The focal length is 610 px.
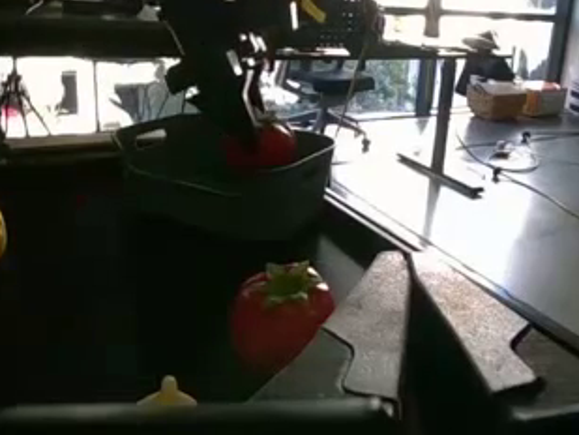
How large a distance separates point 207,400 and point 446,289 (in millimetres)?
308

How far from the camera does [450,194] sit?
3296mm

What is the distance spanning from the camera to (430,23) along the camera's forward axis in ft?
14.761

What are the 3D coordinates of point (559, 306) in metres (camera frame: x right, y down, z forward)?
(1.006, 0.332, 2.199)

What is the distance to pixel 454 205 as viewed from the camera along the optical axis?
123.83 inches

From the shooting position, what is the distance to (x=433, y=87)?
4.571 meters

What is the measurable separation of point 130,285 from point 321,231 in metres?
0.200

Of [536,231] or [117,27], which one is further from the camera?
[536,231]

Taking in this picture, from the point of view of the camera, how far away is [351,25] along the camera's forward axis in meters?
2.605

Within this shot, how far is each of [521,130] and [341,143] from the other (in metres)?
1.662

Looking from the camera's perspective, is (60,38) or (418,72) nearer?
(60,38)

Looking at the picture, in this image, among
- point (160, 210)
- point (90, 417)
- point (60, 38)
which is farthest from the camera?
point (60, 38)

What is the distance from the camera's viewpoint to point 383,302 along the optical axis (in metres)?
0.082

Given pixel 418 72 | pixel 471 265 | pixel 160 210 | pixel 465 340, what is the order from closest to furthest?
pixel 465 340
pixel 160 210
pixel 471 265
pixel 418 72

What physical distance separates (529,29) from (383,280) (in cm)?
556.2

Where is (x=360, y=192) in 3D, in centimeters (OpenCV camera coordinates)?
(39.7, -14.1, 331.9)

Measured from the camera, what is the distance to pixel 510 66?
16.262ft

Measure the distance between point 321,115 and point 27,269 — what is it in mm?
3401

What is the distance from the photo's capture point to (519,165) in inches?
148.07

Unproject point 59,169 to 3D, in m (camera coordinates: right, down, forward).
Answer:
(-0.267, -0.057, 0.743)

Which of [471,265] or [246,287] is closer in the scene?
[246,287]

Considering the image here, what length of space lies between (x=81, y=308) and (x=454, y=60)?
2835mm

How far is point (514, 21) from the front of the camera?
16.020 ft
